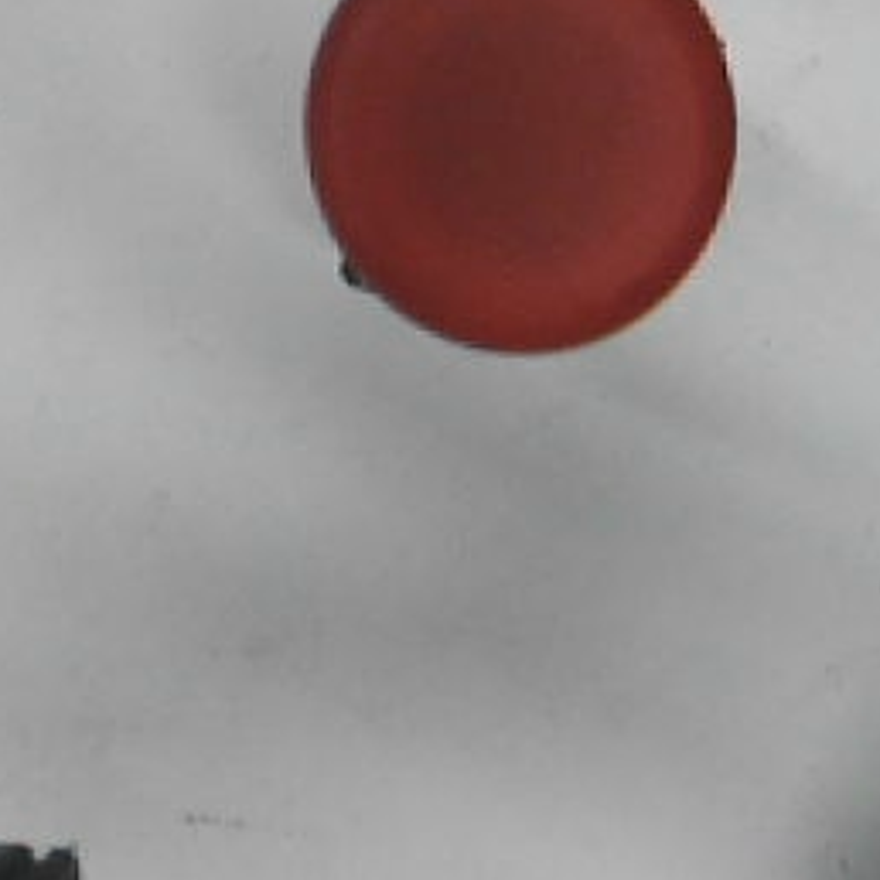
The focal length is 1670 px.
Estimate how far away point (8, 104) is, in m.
0.213
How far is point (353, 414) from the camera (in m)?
0.227
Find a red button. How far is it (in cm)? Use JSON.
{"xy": [523, 138], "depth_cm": 14.8}
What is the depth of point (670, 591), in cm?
23.8
